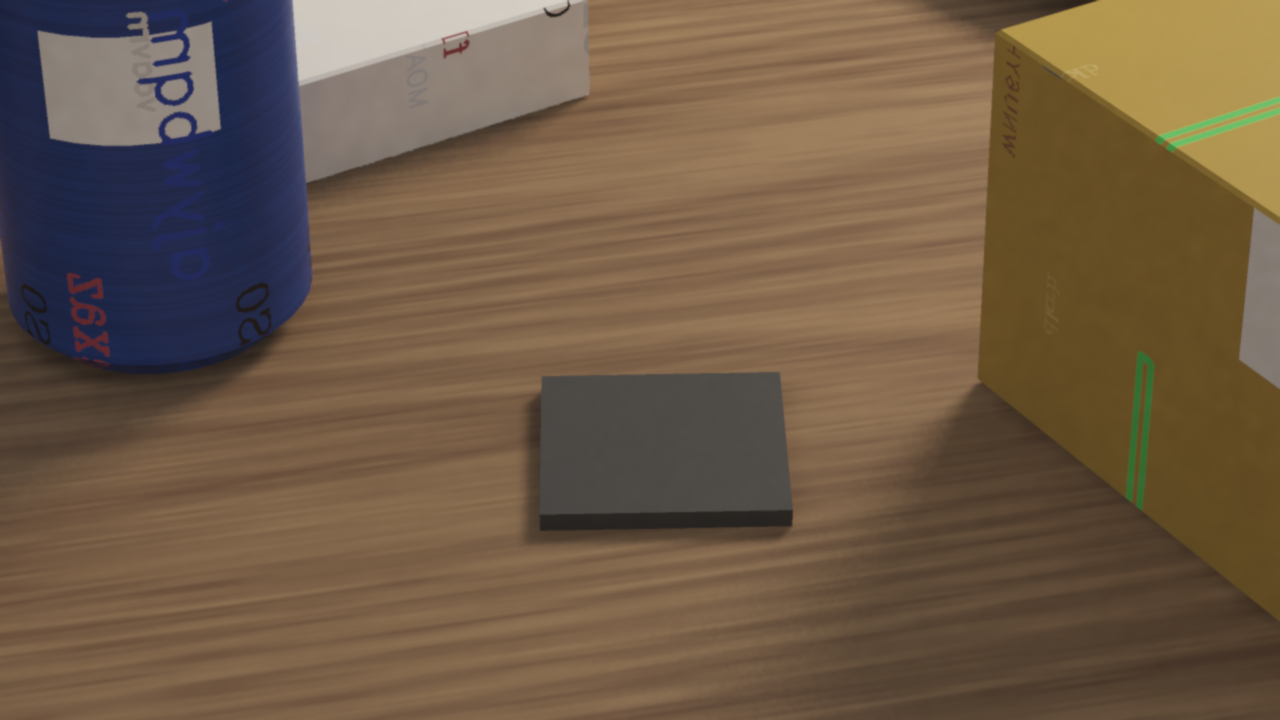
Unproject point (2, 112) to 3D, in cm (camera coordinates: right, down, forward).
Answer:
(-12.3, -4.8, 67.1)

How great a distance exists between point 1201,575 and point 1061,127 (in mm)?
86

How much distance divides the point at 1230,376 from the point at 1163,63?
0.06 m

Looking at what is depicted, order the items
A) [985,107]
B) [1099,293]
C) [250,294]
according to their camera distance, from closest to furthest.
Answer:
[1099,293]
[250,294]
[985,107]

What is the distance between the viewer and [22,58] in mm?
658

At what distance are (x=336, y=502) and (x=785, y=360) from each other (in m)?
0.10

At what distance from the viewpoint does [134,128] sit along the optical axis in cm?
66.0

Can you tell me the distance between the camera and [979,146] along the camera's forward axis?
0.77 metres

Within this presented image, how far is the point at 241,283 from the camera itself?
68.8cm

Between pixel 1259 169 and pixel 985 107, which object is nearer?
pixel 1259 169

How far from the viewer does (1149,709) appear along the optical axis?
60.4cm

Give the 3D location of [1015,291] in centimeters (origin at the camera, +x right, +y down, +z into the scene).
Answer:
(7.3, -1.3, 67.0)

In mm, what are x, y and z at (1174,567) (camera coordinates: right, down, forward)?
(99, 38, 639)

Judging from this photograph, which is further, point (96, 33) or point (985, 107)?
point (985, 107)

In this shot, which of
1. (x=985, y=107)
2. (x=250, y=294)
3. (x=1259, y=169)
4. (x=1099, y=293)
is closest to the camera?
(x=1259, y=169)

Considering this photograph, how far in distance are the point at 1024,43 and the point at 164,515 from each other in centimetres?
18.5

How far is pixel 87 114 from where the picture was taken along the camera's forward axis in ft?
2.16

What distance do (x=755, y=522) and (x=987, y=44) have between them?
0.20 meters

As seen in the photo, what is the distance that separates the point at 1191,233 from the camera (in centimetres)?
61.3

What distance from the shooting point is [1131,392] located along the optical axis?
25.37 inches

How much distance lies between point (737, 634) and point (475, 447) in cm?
7.8

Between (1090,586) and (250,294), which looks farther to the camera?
(250,294)

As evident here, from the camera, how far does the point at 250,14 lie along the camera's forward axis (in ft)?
2.17
